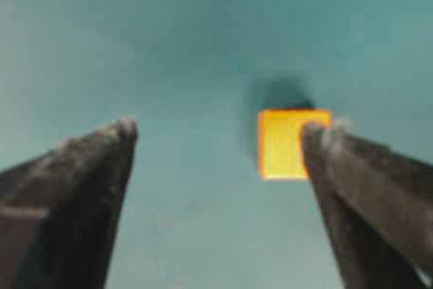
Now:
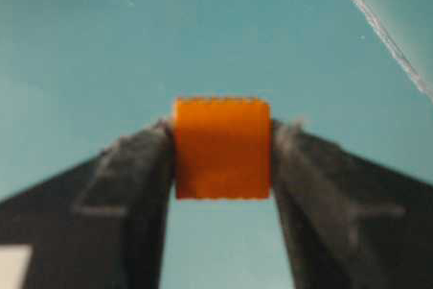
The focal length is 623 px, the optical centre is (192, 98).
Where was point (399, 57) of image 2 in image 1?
out of view
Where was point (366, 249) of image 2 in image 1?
on the gripper
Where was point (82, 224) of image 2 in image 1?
on the gripper
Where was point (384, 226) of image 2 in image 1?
on the gripper
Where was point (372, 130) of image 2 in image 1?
out of view
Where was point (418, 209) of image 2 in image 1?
on the gripper
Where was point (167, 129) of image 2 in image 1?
on the gripper
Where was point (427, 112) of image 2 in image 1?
out of view
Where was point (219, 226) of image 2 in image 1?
hidden
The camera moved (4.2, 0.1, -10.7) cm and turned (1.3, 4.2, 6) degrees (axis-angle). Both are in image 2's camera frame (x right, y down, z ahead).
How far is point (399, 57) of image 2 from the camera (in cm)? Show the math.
Same point in image 1: out of view, so can't triangulate
Depth by eye ≈ 36.3 cm
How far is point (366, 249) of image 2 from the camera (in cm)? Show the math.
Same point in image 1: it moves with the camera, so can't triangulate
Depth by eye ≈ 8.2 cm
